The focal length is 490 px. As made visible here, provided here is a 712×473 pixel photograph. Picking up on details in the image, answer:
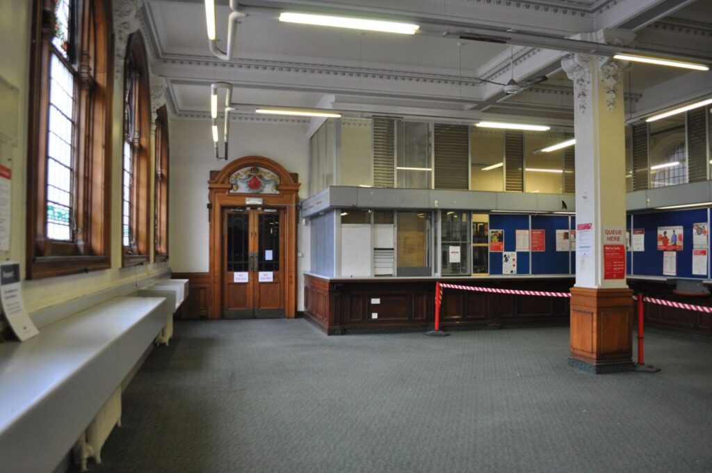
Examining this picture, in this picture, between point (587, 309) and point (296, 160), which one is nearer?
point (587, 309)

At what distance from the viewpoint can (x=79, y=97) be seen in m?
4.18

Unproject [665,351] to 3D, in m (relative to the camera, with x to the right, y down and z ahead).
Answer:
(4.30, 1.60, 6.87)

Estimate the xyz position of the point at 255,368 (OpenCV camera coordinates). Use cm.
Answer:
(-118, 155, 582)

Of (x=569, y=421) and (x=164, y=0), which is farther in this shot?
(x=164, y=0)

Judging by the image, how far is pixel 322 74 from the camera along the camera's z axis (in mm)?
7887

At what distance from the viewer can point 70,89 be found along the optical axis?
4008 mm

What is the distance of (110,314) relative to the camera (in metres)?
3.43

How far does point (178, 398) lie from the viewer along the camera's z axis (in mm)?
4566

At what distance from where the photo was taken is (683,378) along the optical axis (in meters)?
5.41

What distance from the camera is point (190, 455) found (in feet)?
10.8

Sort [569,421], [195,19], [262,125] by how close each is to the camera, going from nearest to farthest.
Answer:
[569,421], [195,19], [262,125]

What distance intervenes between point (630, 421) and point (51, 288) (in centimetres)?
444

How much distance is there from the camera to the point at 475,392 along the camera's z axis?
4.84 meters

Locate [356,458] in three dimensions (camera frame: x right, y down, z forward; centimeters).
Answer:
(0, 147, 327)

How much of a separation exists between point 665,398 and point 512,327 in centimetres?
422

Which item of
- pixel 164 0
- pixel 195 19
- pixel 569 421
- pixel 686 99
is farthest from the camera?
pixel 686 99

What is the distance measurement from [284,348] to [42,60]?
4920 mm

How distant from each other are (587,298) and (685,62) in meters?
2.71

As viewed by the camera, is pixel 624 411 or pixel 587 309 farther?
pixel 587 309

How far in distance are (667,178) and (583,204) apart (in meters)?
3.72

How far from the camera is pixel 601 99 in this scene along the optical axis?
5777mm

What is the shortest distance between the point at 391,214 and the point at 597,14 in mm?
4214
